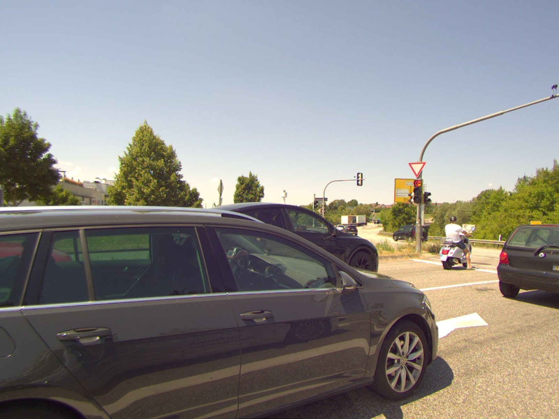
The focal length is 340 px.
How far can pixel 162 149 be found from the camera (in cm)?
2692

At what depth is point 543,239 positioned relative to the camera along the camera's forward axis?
691 centimetres

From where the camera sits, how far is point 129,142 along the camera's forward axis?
87.1ft

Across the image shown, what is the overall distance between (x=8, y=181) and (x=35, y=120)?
4474mm

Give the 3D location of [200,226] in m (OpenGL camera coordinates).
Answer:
(-0.48, -0.10, -2.06)

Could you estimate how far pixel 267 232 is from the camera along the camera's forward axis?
2331mm

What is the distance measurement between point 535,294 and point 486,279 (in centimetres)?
168

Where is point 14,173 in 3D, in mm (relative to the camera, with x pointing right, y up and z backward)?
(-17711, 2298, -22532)

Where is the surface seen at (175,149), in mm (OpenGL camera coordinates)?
(-8381, 4593, -27364)

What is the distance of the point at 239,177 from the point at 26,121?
28.2 metres

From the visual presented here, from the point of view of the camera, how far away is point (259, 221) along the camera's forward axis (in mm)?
2440

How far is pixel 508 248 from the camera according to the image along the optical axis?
645cm

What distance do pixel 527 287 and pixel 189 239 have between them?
8.09m

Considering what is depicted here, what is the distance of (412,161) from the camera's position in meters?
17.4

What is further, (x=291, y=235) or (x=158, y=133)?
(x=158, y=133)

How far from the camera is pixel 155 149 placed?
26.2 meters

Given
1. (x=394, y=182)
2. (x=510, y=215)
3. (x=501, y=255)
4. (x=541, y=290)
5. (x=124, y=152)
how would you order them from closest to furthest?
1. (x=501, y=255)
2. (x=541, y=290)
3. (x=124, y=152)
4. (x=510, y=215)
5. (x=394, y=182)

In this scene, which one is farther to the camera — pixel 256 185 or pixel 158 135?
pixel 256 185

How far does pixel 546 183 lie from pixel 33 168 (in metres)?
54.3

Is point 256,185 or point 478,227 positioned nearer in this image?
point 256,185

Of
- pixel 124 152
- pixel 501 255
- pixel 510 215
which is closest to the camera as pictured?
pixel 501 255

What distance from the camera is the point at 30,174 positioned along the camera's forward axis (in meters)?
23.0

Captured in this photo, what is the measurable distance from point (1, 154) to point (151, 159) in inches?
359
